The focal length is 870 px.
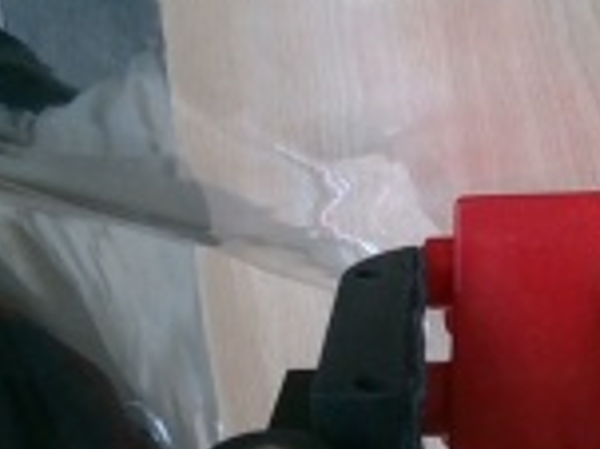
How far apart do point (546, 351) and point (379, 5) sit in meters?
0.16

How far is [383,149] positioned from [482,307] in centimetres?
13.2

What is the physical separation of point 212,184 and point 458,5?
0.274 feet

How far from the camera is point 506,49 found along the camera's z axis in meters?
0.22

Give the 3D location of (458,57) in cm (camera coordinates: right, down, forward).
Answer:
(4.2, -4.4, 22.4)

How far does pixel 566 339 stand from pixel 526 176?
4.80 inches

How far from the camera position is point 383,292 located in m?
0.09

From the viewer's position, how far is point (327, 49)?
24.0cm

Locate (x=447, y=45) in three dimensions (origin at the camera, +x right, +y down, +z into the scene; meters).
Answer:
(0.039, -0.047, 0.226)

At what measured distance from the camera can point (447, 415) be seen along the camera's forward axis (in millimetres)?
99

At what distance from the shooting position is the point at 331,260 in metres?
0.23

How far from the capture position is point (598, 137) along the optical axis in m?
0.21

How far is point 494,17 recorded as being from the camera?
22.2 centimetres

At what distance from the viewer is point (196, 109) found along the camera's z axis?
25.6 cm

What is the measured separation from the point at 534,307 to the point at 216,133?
0.543 ft

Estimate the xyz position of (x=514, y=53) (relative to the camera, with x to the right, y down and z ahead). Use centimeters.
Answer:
(5.5, -4.4, 21.9)

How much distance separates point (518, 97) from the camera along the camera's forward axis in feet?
0.71
